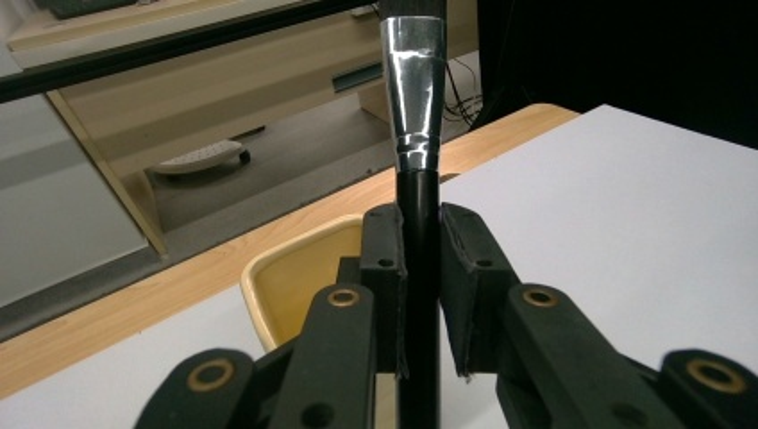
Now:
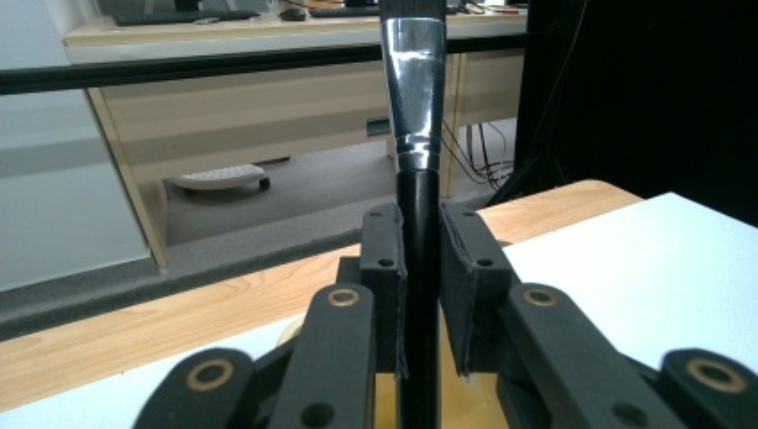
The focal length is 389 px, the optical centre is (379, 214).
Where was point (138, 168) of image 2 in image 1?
[116, 163]
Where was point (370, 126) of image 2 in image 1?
[337, 82]
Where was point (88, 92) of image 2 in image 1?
[47, 95]
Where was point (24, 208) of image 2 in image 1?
[15, 219]
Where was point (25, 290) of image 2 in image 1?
[38, 296]
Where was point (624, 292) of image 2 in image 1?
[554, 199]
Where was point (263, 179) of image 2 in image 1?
[243, 153]
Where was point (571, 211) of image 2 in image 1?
[516, 136]
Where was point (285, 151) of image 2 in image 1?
[258, 121]
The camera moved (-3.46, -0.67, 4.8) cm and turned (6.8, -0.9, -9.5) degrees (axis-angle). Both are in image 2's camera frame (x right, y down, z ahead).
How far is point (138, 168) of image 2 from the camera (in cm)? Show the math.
Same point in image 1: (116, 163)
Lens distortion: small
Corrected for the turn = (116, 163) rotated by (-6.8, 0.9, 9.5) degrees = (136, 169)
Parallax in x = 136 − 138 = -2 px, too small to triangulate
Estimated depth ≈ 120.2 cm
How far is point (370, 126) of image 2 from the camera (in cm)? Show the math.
Same point in image 1: (337, 82)
Lens distortion: small
Corrected for the turn = (337, 82) rotated by (-6.8, 0.9, 9.5) degrees = (362, 127)
Parallax in x = 362 − 370 = -8 px, too small to triangulate
Estimated depth ≈ 146.4 cm
